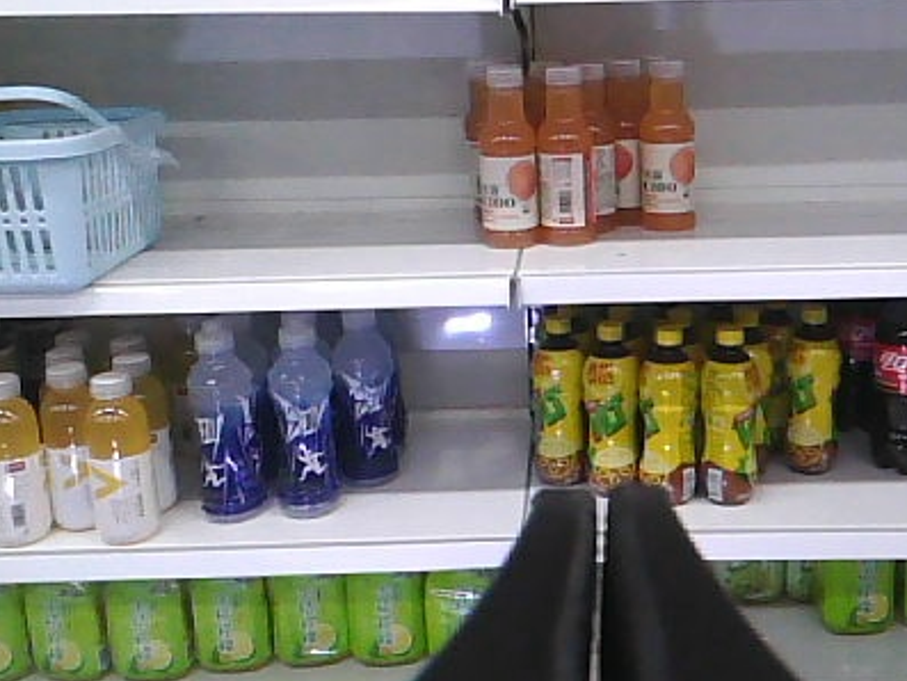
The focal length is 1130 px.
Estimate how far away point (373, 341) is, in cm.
135.0
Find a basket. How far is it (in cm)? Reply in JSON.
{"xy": [33, 197], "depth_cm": 109.6}
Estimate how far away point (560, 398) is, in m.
1.088
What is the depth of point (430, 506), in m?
1.105
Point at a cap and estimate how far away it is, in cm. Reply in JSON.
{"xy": [113, 385], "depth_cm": 122.3}
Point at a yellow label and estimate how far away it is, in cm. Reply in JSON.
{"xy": [554, 366], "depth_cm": 108.3}
